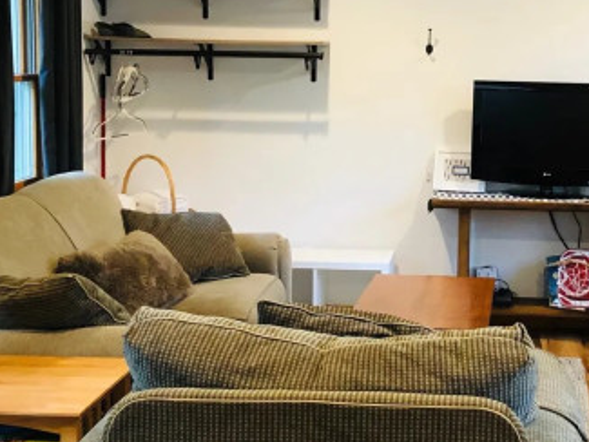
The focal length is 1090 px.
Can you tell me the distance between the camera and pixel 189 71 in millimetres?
6128

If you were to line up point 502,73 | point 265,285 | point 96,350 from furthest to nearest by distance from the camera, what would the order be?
point 502,73, point 265,285, point 96,350

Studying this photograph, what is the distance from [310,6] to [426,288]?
202 centimetres

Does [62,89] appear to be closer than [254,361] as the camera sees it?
No

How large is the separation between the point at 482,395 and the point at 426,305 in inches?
93.0

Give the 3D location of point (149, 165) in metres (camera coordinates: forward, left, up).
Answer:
(6.24, 0.80, 0.31)

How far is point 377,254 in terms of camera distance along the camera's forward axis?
231 inches

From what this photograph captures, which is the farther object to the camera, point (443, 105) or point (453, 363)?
point (443, 105)

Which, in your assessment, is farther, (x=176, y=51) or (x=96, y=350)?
(x=176, y=51)

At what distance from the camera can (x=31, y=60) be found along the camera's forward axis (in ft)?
17.1

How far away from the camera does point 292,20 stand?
5972 mm

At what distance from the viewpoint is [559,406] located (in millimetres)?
2352

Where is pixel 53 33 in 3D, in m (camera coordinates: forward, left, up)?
(5.10, 1.08, 0.85)

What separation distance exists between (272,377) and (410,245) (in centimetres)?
413

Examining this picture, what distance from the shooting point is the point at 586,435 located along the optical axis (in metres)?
2.35

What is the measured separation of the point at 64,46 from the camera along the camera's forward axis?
5124 mm

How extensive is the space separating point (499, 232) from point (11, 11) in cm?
274

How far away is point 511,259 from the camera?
235 inches

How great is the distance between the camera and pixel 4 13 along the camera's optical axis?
4.51 metres

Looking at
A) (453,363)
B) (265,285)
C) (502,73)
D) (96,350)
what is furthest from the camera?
(502,73)

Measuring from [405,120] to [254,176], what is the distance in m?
0.90

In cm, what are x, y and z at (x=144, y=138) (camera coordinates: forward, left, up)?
(623, 83, 46)

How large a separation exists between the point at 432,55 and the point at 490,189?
0.80 m
